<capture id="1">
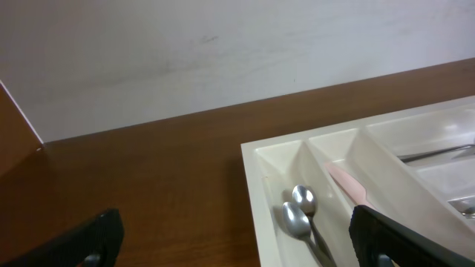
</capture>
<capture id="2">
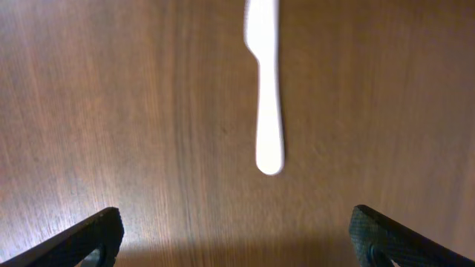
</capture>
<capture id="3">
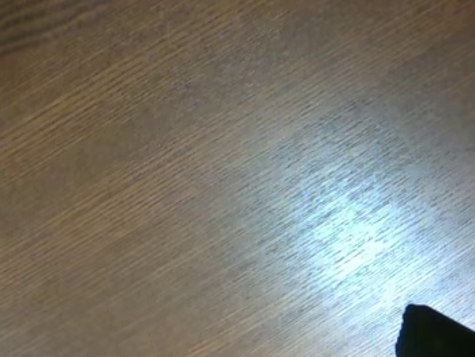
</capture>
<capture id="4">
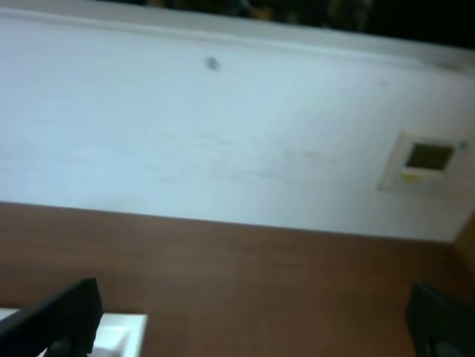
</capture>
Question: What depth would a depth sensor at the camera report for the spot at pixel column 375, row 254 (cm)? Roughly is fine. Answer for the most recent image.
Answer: 65

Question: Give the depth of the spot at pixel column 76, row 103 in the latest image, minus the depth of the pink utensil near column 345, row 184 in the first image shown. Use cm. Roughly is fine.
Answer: 23

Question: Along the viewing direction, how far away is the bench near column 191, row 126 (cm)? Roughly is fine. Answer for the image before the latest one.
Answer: 22

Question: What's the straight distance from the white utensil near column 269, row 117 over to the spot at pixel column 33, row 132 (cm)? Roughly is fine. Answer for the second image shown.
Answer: 20

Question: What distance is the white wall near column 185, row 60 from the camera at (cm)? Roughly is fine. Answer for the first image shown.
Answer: 56

